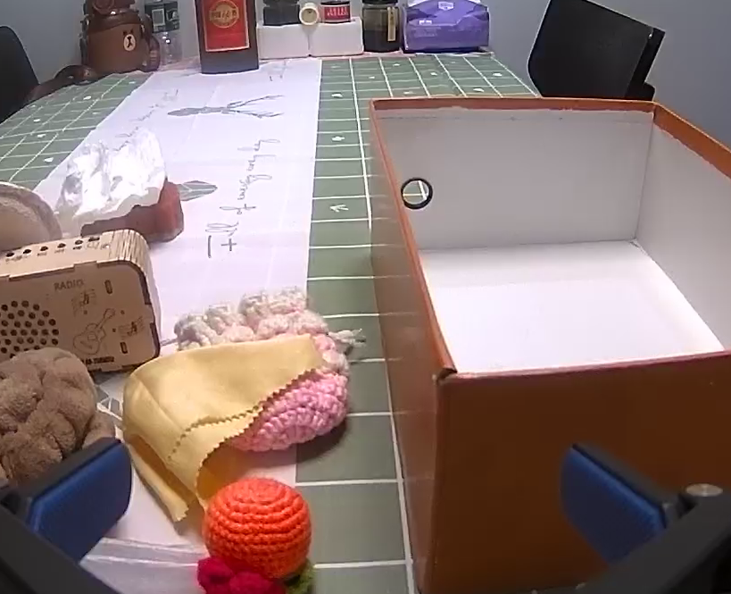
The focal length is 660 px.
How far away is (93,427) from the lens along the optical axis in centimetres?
29.9

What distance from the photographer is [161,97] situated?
36.32 inches

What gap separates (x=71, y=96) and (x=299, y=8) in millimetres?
426

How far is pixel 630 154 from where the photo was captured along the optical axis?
1.524 feet

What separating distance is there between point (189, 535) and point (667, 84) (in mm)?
1336

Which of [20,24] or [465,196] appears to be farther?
[20,24]

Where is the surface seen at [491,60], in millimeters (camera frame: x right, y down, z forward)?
(214, -399, 1072)

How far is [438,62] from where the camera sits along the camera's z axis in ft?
3.494

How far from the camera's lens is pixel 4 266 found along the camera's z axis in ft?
1.115

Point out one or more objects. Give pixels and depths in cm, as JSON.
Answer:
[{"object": "orange crochet ball", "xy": [258, 521], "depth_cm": 23.4}, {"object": "yellow cloth", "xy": [207, 400], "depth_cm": 30.6}, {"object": "orange box", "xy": [671, 427], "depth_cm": 20.3}]

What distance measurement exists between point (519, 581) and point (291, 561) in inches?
3.52

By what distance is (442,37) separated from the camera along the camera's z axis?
1.112 m

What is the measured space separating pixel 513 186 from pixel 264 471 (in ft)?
0.907

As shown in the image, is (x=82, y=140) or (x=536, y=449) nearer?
(x=536, y=449)

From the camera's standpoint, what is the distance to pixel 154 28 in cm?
111.5

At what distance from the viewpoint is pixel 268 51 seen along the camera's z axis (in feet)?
3.636

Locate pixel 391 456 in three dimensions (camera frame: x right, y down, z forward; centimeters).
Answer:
(1.3, 7.8, 32.0)

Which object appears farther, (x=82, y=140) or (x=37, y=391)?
(x=82, y=140)
